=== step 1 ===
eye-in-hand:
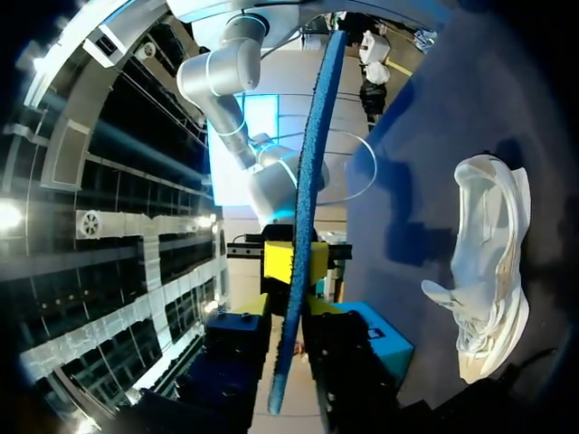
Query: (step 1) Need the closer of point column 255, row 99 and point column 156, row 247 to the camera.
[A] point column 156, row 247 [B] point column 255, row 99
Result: [B]
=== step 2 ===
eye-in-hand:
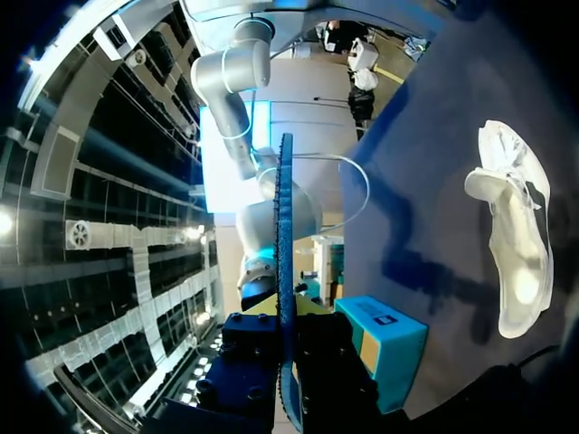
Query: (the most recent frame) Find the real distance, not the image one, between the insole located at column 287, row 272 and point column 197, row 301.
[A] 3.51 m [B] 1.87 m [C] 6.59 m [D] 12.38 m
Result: [C]
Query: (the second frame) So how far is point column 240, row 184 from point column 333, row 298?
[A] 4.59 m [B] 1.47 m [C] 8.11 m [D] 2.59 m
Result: [B]
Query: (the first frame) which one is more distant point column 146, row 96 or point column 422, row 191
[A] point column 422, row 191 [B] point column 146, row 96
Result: [B]
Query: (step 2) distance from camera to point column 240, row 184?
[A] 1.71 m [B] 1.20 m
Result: [A]
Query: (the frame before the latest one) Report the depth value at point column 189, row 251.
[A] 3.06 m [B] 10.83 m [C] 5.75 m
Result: [C]
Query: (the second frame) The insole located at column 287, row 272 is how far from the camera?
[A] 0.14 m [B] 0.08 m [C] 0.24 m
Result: [B]
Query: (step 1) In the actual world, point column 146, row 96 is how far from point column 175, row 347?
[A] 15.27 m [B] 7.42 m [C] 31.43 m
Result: [B]
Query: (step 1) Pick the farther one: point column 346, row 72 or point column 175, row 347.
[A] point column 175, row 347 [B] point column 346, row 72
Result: [A]
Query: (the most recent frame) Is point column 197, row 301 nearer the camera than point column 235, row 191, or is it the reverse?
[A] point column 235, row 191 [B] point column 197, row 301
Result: [A]
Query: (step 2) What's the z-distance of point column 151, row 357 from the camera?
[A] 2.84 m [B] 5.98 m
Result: [A]
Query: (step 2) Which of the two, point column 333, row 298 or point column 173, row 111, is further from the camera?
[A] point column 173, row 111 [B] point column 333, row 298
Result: [A]
